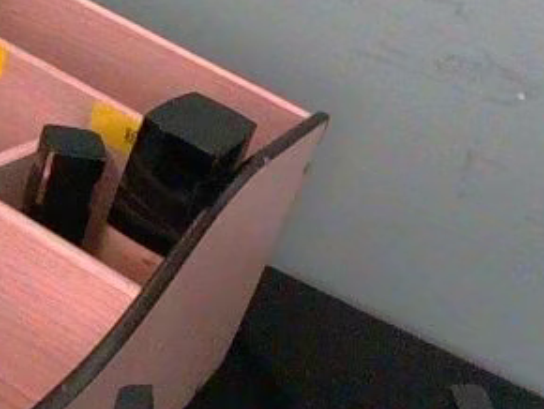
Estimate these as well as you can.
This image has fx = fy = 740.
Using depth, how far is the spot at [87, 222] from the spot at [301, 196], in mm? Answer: I'd say 202 mm.
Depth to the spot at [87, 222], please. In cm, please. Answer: Maybe 25.2 cm.
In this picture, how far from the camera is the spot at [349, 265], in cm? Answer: 44.6 cm from the camera.
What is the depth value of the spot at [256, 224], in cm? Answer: Roughly 27.4 cm from the viewpoint.
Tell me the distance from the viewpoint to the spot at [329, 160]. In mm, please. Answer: 423 mm or so.
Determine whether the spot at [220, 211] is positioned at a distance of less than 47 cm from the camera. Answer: Yes.
